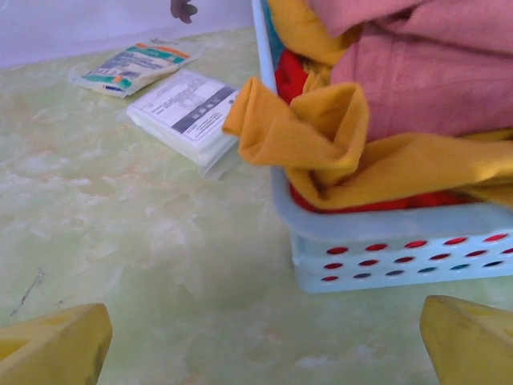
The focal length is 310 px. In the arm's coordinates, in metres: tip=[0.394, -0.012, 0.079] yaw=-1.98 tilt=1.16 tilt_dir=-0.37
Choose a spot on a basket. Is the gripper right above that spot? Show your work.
Basket: pixel (380, 249)
Where the gripper would land: (278, 368)
Gap right in the image ~ 0.043 m
Gap up in the image ~ 0.029 m
Image right, in the arm's axes = (cos(yaw), sin(yaw)) = (cos(-1.98), sin(-1.98)) = (-0.398, -0.917)
Image up, in the arm's axes = (-sin(yaw), cos(yaw)) = (0.917, -0.398)
Move = gap right * image right + gap up * image up = 0.043 * (-0.398, -0.917) + 0.029 * (0.917, -0.398) = (0.009, -0.051) m
Target = tip + move = (0.394, -0.012) + (0.009, -0.051) = (0.403, -0.063) m
Distance to move = sqrt(0.009**2 + (-0.051)**2) = 0.052 m
Lined up (within 0.02 m)? 0.052 >= 0.02, so no
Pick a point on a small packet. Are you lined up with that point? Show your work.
Small packet: pixel (147, 62)
Where the gripper would land: (278, 368)
Gap right in the image ~ -0.122 m
Gap up in the image ~ 0.283 m
Image right, in the arm's axes = (cos(yaw), sin(yaw)) = (cos(-1.98), sin(-1.98)) = (-0.398, -0.917)
Image up, in the arm's axes = (-sin(yaw), cos(yaw)) = (0.917, -0.398)
Move = gap right * image right + gap up * image up = -0.122 * (-0.398, -0.917) + 0.283 * (0.917, -0.398) = (0.308, -0.001) m
Target = tip + move = (0.394, -0.012) + (0.308, -0.001) = (0.702, -0.013) m
Distance to move = sqrt(0.308**2 + (-0.001)**2) = 0.308 m
Lined up (within 0.02 m)? 0.308 >= 0.02, so no
